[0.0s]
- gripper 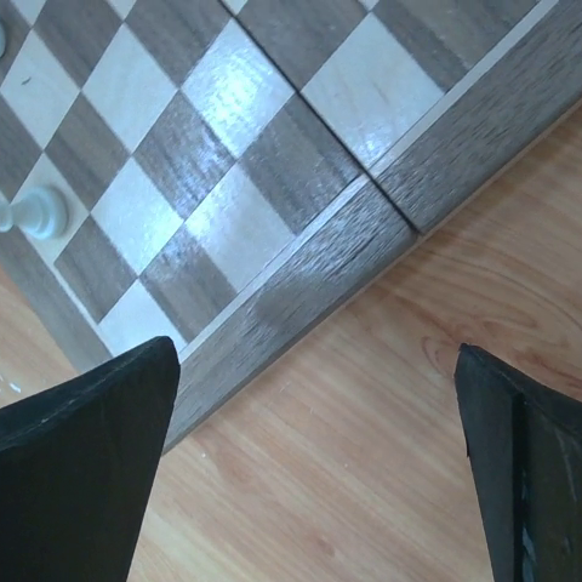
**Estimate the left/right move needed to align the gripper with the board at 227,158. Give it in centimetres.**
left: 2.8

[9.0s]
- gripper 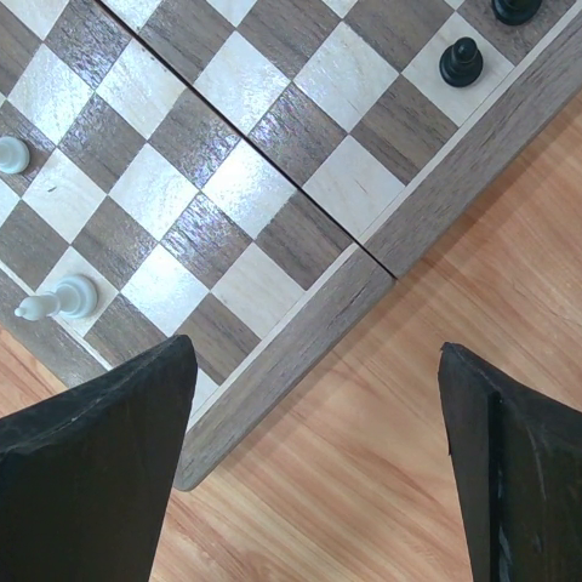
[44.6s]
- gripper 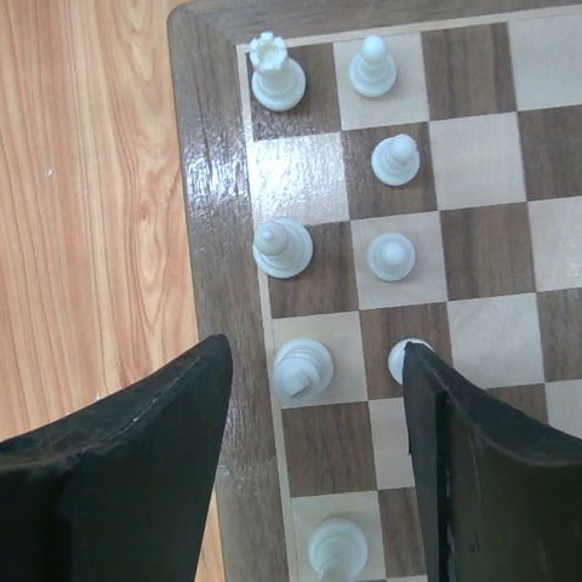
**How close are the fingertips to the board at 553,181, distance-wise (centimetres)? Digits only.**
9.9

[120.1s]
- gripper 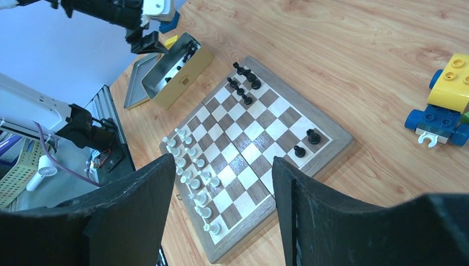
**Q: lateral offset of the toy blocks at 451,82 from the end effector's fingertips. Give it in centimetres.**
right: 23.3

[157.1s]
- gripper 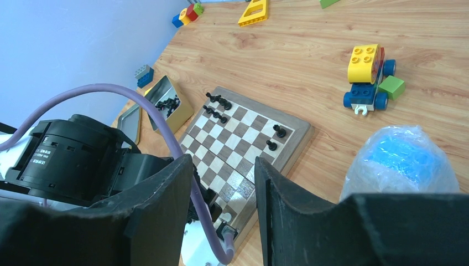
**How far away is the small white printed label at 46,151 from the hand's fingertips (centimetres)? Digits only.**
18.2

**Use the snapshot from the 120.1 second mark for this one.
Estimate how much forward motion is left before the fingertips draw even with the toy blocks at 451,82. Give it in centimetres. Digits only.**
11.4

